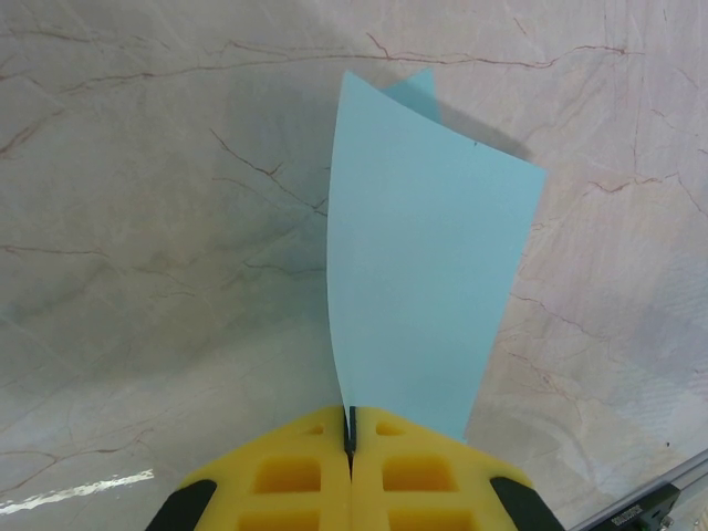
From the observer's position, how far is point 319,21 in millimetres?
91

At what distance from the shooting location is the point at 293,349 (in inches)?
4.74

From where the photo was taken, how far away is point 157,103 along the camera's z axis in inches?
3.22

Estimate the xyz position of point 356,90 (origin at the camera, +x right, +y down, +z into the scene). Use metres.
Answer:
(0.002, -0.041, 0.101)

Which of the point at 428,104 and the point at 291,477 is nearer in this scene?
the point at 291,477

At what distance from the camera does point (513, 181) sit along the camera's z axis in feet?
0.46

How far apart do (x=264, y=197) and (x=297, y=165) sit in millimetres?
11

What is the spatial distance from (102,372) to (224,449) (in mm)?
43

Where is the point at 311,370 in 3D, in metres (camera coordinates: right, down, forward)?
(-0.011, 0.030, 0.127)

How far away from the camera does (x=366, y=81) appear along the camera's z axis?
0.10m

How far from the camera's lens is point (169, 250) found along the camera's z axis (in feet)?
0.30

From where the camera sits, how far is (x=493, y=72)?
120 mm

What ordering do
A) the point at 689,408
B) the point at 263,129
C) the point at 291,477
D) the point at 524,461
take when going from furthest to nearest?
the point at 689,408 → the point at 524,461 → the point at 263,129 → the point at 291,477

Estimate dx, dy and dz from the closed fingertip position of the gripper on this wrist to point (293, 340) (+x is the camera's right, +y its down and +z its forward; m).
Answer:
(-0.016, -0.015, 0.026)

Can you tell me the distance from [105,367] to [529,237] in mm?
138

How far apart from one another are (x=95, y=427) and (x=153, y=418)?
0.01 meters

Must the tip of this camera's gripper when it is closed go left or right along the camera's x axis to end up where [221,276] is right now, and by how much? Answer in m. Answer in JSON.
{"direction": "left", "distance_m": 0.030}

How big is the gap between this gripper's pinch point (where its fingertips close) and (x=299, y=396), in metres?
0.04

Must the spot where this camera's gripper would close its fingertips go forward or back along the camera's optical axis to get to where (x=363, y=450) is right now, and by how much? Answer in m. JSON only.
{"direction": "back", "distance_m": 0.023}

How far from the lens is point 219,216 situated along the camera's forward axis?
0.10 m

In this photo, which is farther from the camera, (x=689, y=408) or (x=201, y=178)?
(x=689, y=408)

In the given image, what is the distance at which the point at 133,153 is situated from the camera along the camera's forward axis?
8.3cm

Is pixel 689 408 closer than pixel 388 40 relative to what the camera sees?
No

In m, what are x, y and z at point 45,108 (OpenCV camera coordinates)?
(-0.052, -0.027, 0.074)

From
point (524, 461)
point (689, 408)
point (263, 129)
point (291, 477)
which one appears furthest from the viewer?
point (689, 408)

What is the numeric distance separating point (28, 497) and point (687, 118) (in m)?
0.26

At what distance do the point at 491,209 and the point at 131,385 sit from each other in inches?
4.45
